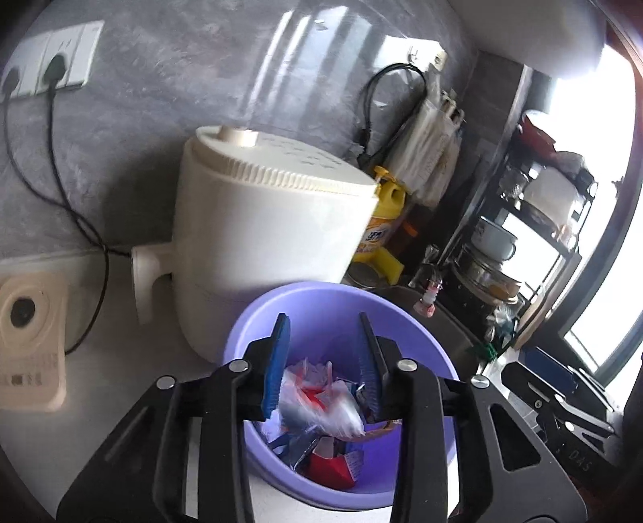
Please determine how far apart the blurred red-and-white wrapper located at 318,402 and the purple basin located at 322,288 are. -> About 10.0 cm.
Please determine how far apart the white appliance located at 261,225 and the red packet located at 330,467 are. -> About 19.9 cm.
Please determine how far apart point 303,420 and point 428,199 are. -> About 61.0 cm.
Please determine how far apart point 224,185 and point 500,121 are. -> About 76.2 cm.
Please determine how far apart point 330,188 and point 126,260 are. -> About 34.5 cm.
